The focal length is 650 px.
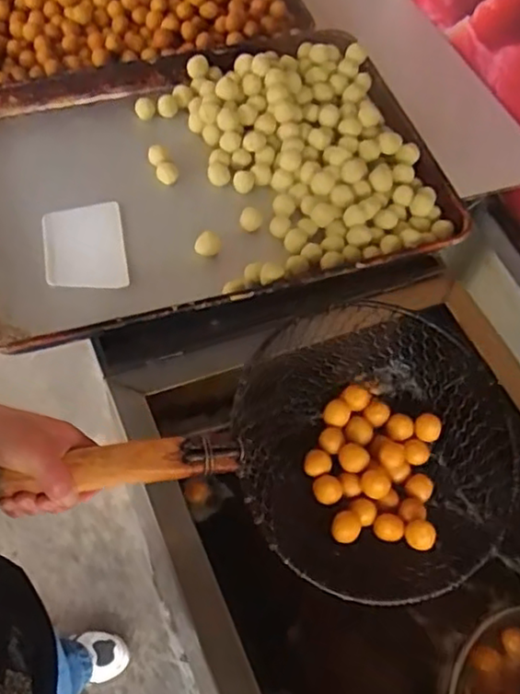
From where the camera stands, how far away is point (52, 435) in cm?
52.1

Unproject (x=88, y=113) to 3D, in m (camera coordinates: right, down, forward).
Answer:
(-0.246, -0.328, 0.933)

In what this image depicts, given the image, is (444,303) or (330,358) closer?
(330,358)

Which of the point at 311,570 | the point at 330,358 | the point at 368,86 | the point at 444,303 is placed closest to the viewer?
the point at 311,570

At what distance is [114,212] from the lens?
82.7cm

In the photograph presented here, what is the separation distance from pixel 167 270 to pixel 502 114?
684 millimetres

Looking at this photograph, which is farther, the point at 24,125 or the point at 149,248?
the point at 24,125

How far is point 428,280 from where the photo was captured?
0.88 m

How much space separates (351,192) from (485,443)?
35.9cm

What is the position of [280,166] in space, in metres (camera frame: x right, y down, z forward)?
(0.023, -0.240, 0.904)

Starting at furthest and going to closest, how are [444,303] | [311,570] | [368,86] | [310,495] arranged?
1. [368,86]
2. [444,303]
3. [310,495]
4. [311,570]

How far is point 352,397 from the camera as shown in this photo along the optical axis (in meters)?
0.72

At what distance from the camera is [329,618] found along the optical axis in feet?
2.35

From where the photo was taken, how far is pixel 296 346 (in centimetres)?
74.9

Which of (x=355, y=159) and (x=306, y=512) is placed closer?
(x=306, y=512)

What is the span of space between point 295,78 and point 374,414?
511 millimetres

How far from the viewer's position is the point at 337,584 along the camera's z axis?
59.7 centimetres

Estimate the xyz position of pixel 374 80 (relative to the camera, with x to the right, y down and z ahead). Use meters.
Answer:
(0.161, -0.383, 1.003)

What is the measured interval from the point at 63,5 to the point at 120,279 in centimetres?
60.4

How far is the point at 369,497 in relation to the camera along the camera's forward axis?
67.2 centimetres

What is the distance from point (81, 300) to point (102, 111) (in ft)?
1.04

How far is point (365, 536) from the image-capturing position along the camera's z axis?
0.66 m

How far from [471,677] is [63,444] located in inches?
20.12
